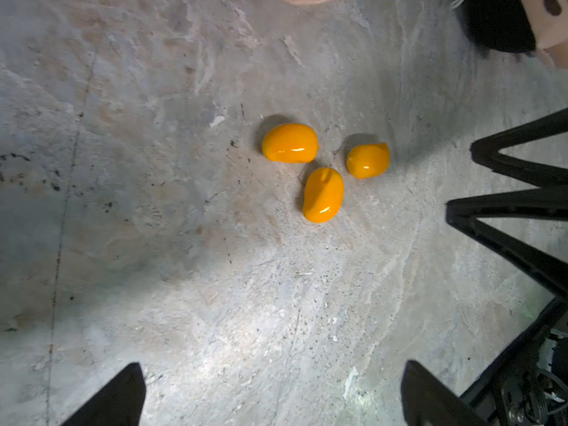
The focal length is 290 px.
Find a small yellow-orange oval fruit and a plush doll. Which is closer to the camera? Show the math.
Small yellow-orange oval fruit: pixel (289, 142), depth ≈ 18.5 cm
Plush doll: pixel (537, 0), depth ≈ 24.2 cm
Comparison: 18.5 < 24.2
Closer to the camera: small yellow-orange oval fruit
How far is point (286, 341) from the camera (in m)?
0.200
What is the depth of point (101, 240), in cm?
15.6
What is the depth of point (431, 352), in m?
0.260
